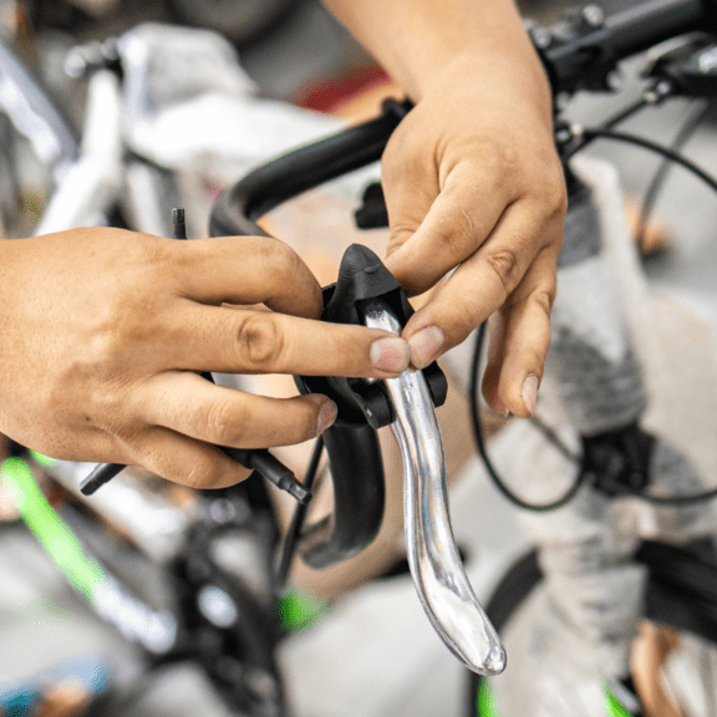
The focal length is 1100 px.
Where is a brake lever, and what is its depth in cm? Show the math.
Position in the image: (417, 452)
Edges: (349, 249), (474, 670)
Span in the image = √((474 - 349)² + (670 - 249)²) = 439 px
Physical span ≈ 16.0 cm
Depth = focal length × physical span / span in the image = 1100 × 16.0 / 439 = 40.1 cm
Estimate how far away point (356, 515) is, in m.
0.49
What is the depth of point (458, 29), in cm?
52.4
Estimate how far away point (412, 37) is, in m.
0.54
